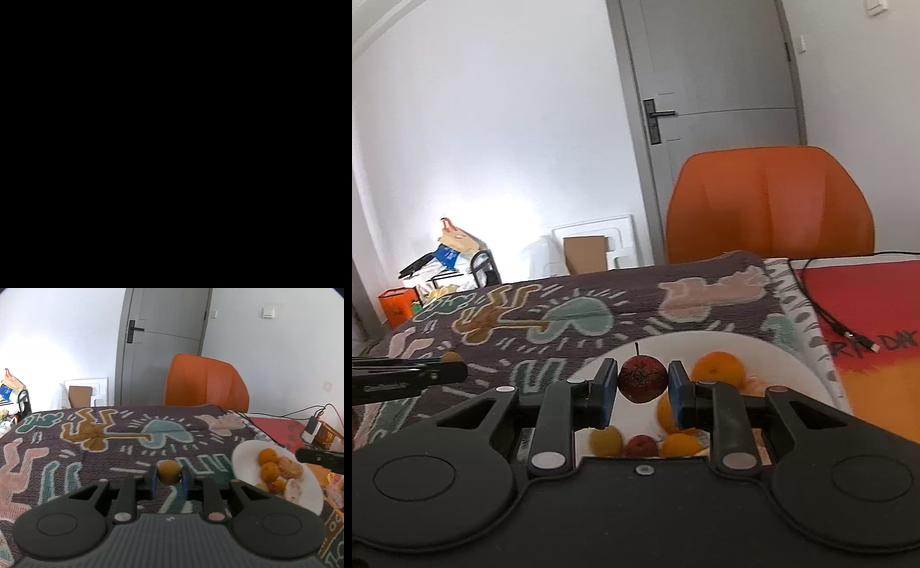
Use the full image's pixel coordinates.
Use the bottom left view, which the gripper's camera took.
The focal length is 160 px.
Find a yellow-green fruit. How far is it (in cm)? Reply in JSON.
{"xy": [169, 472], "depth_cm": 13.0}
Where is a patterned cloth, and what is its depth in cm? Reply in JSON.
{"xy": [86, 452], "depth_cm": 24.6}
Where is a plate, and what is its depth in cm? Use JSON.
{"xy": [243, 454], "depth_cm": 26.4}
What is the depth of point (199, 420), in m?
0.40
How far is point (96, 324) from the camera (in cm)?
111.8
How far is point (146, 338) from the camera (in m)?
1.35
